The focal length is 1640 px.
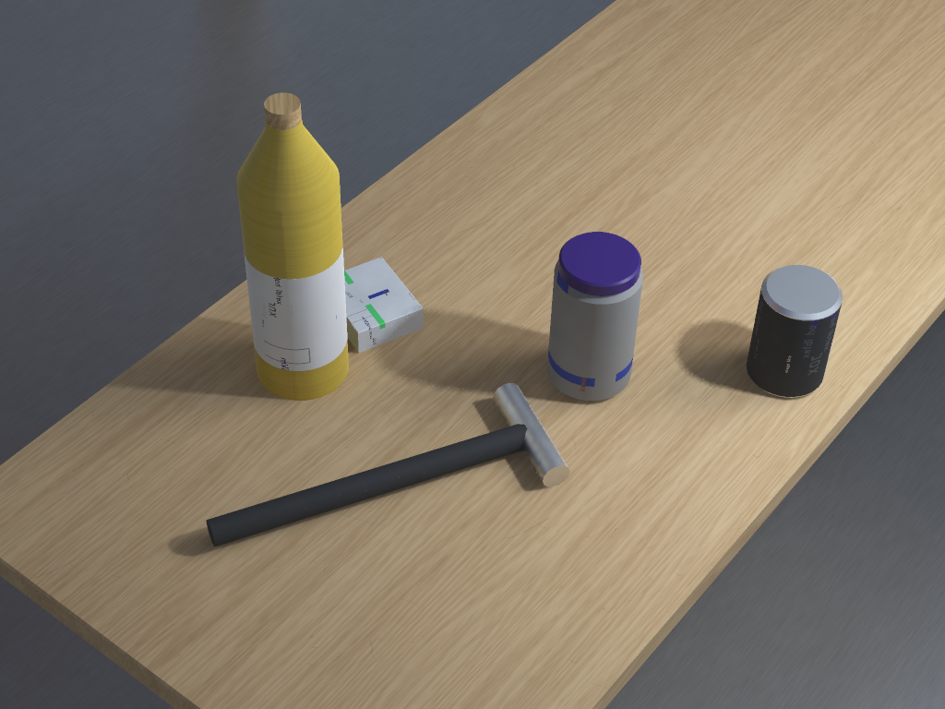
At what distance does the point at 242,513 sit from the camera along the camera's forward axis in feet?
4.638

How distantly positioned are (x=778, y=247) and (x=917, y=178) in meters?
0.205

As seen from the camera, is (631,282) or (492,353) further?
(492,353)

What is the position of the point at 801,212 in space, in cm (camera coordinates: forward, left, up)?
(175.0, -35.1, 15.1)

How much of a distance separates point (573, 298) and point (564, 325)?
0.128 ft

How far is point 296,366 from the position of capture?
1.511 m

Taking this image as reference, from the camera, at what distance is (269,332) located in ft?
4.886

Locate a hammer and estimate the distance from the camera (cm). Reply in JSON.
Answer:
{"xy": [406, 473], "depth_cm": 145.3}

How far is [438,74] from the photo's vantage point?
3185 millimetres

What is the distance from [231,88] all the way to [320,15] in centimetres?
29.5

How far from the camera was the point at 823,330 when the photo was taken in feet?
4.910

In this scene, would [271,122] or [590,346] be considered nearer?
[271,122]

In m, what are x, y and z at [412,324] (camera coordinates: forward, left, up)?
(1.602, 0.059, 0.029)

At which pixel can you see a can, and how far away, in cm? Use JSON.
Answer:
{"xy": [794, 330], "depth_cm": 149.2}

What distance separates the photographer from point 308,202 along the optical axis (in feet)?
4.531

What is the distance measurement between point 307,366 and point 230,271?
129.7 cm

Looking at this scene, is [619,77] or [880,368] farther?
[619,77]

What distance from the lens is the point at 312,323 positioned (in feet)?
4.844

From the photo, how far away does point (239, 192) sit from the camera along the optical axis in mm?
1398
